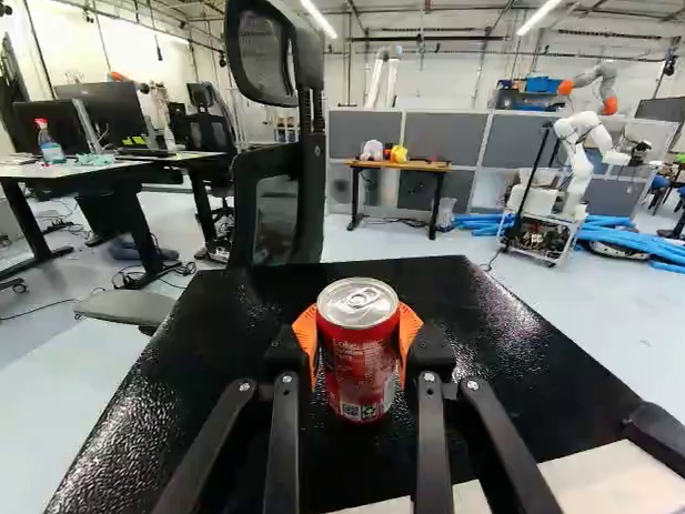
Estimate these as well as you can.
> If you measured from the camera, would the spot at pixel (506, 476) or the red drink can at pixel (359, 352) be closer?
spot at pixel (506, 476)
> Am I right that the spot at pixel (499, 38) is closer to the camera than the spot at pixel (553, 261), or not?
no
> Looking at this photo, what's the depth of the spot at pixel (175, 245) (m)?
2.52
